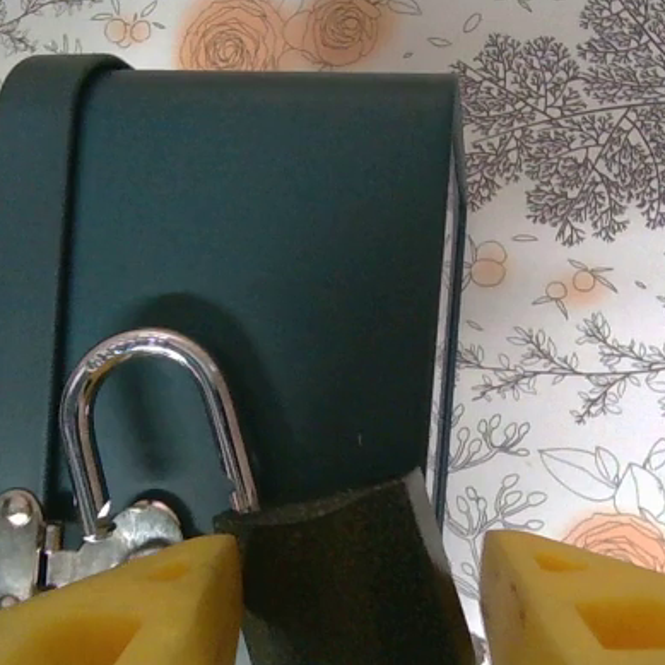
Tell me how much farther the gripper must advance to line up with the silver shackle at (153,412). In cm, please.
Approx. 1.9cm.
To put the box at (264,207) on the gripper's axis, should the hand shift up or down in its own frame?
It's up in the gripper's frame.
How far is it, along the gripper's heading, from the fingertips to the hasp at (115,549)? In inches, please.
About 0.3in, forward only.
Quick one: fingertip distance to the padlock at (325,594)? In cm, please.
The gap is 0.9cm.
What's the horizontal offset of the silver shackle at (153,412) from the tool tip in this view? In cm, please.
I'd say 3.3cm to the left.
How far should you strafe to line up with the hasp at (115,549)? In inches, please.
Looks like 1.5in to the left.
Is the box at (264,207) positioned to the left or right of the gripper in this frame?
Left, that's it.
